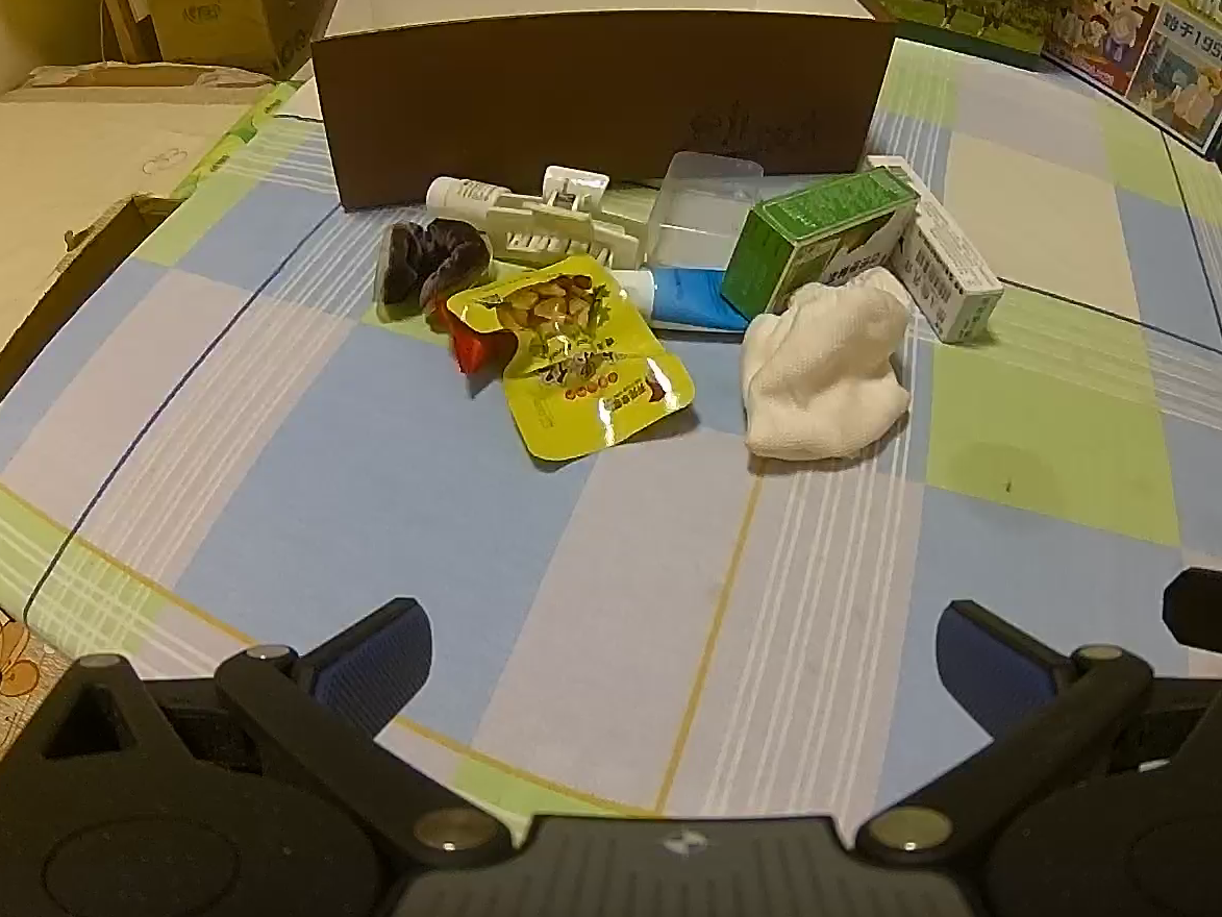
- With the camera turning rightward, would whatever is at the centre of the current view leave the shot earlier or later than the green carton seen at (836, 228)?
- earlier
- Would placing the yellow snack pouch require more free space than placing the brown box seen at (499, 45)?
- no
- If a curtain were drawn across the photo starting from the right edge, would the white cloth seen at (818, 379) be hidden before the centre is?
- yes
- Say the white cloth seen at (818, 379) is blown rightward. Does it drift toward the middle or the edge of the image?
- the edge
